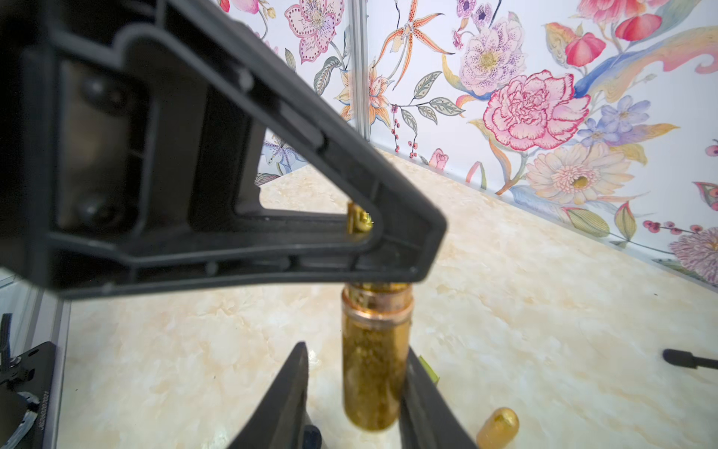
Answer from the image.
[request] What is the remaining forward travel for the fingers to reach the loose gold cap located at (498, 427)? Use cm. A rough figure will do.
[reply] 5 centimetres.
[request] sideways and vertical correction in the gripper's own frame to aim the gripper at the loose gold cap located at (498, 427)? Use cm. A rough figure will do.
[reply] Right: 12 centimetres, down: 15 centimetres.
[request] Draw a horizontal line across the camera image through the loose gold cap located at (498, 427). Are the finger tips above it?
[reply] Yes.
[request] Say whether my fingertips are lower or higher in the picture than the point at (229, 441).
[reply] Higher.
